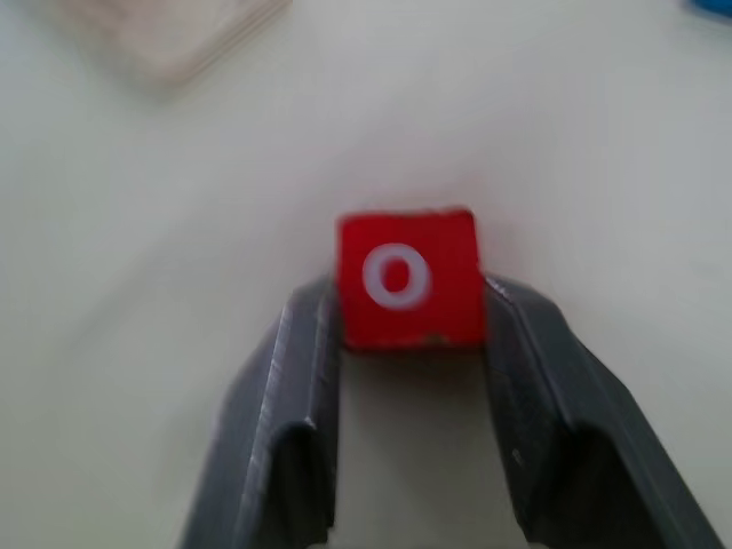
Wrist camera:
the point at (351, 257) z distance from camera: 9.6 centimeters
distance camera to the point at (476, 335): 8.9 centimeters
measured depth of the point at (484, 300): 9.0 centimeters
